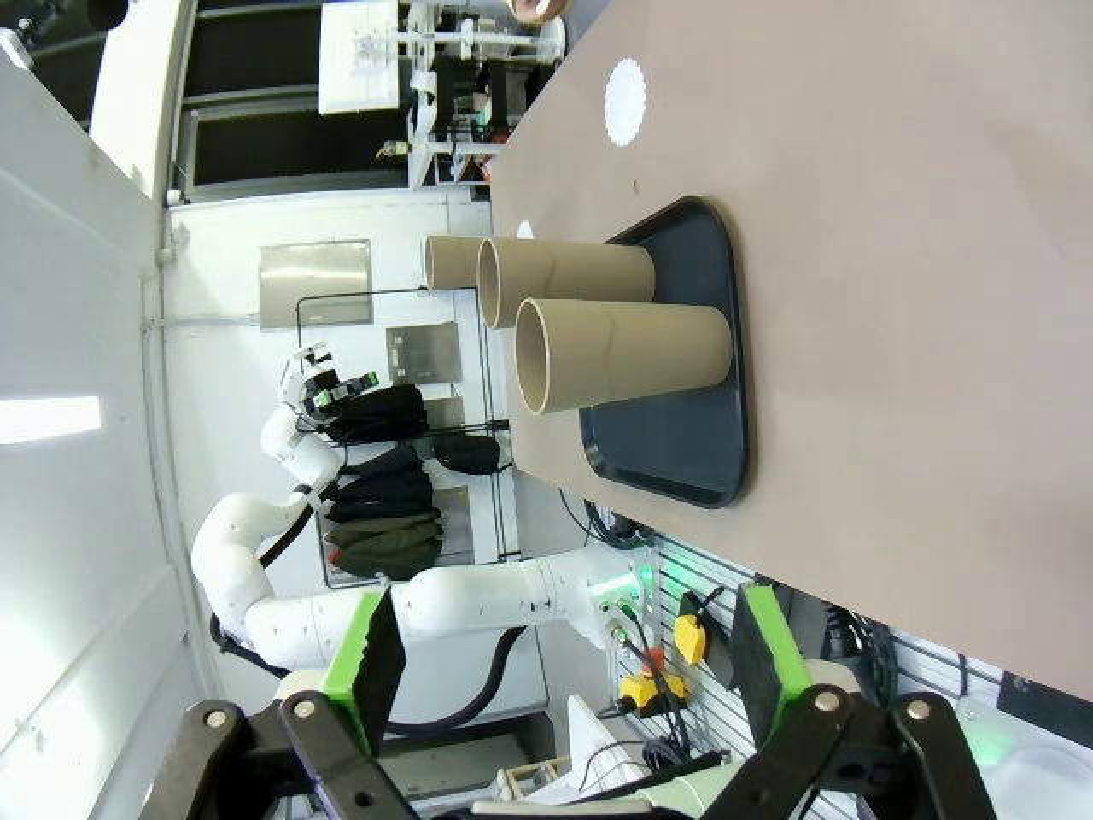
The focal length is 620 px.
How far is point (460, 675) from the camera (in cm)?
427.6
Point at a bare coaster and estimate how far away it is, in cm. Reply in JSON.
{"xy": [627, 103], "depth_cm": 58.8}
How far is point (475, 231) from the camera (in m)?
4.240
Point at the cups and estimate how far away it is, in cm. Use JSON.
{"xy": [624, 357], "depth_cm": 44.1}
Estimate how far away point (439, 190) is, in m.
4.130
